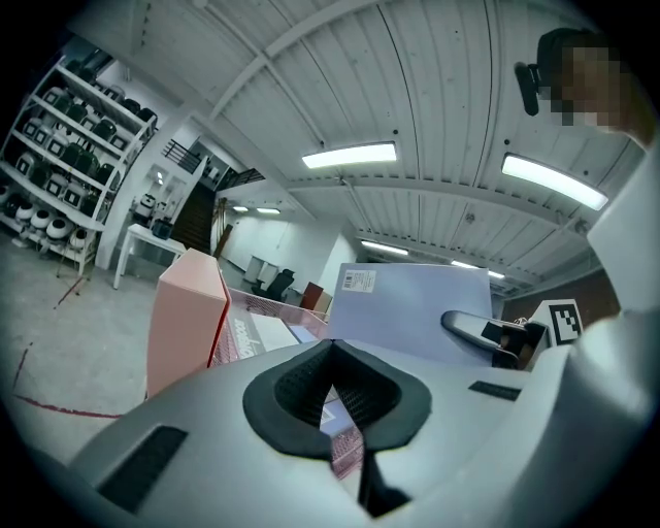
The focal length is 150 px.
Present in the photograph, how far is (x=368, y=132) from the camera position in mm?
1489

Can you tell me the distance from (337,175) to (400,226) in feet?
5.809

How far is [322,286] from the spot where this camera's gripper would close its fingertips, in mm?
3600

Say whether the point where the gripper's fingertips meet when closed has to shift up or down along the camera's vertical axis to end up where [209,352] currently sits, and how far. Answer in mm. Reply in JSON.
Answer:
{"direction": "down", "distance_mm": 30}

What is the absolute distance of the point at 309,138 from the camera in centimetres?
188.4

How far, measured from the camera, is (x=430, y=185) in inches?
68.03

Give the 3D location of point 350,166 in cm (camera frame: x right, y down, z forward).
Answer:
(29.8, -150.0, 216.9)

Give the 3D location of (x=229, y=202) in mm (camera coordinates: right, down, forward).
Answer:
(-3932, -2367, 5204)

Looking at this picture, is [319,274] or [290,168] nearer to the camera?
[290,168]

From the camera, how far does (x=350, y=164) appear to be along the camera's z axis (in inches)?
83.83

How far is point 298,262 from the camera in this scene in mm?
3944

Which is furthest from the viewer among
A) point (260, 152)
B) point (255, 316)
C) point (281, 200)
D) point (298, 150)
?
point (281, 200)

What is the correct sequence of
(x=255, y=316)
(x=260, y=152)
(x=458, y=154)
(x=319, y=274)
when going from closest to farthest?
(x=255, y=316) → (x=458, y=154) → (x=260, y=152) → (x=319, y=274)

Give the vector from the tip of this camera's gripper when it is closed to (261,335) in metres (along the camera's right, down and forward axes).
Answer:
(-0.129, 0.074, 0.136)

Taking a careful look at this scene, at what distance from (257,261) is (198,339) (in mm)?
4433

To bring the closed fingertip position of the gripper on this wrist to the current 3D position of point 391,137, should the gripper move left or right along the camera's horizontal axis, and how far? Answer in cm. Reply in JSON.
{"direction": "right", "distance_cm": 68.6}

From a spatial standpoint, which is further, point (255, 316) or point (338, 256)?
point (338, 256)

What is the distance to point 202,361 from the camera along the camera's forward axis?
10.7 cm

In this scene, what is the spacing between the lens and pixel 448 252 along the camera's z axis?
3.104 m

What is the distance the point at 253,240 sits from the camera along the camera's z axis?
195.12 inches

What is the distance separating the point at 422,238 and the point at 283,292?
3363mm

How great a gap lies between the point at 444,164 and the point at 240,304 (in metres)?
2.291

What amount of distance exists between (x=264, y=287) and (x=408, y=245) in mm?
3824

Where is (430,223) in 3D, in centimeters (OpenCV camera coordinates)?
(190.0, -76.8, 262.6)

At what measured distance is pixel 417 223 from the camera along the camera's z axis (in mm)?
2834

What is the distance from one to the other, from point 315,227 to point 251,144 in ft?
7.919

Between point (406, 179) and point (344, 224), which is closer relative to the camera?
point (406, 179)
